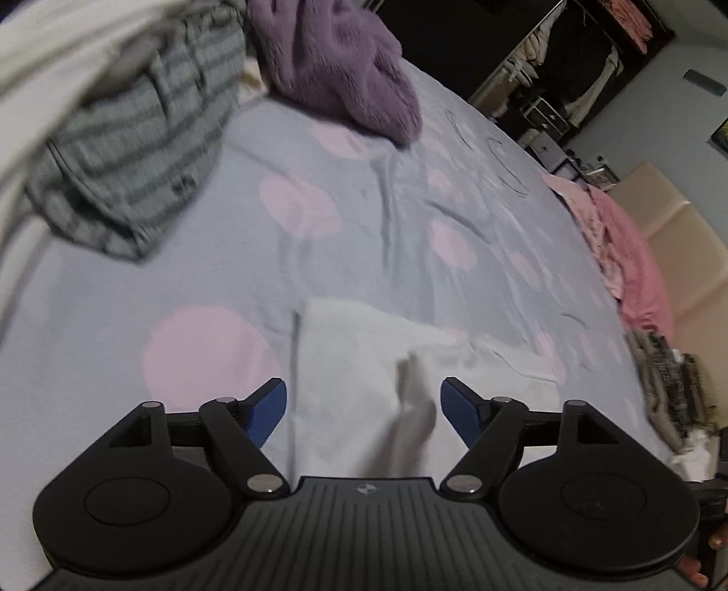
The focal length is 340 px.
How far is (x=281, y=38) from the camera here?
0.945 feet

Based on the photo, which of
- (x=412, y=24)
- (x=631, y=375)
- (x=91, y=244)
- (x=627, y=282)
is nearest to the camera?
(x=91, y=244)

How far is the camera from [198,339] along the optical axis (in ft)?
0.525

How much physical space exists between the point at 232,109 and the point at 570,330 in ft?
1.735

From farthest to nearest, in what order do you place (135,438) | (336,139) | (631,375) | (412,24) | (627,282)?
(412,24) > (627,282) > (631,375) > (336,139) > (135,438)

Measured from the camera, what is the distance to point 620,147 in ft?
5.312

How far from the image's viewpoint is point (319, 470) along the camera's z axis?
0.155 metres

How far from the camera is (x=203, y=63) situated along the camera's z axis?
214 mm

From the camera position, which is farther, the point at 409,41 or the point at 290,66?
the point at 409,41

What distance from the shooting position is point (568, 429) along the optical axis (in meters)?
0.074

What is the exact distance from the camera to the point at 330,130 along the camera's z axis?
0.359 meters

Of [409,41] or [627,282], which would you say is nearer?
[627,282]

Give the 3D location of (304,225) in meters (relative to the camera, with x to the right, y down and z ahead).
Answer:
(-0.047, -0.059, 0.248)

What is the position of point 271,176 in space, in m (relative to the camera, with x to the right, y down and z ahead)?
(-0.079, -0.107, 0.261)

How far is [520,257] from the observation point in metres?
0.482

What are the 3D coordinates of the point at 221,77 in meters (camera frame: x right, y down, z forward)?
(-0.130, -0.203, 0.233)

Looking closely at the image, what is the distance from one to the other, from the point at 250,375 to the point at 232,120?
0.251 m

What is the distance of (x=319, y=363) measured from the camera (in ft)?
0.630

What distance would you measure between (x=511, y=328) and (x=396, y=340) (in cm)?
16.8

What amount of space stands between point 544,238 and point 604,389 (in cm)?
34.9

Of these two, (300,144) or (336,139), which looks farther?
(336,139)

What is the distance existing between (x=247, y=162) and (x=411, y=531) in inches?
11.07

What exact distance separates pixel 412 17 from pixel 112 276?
2418mm
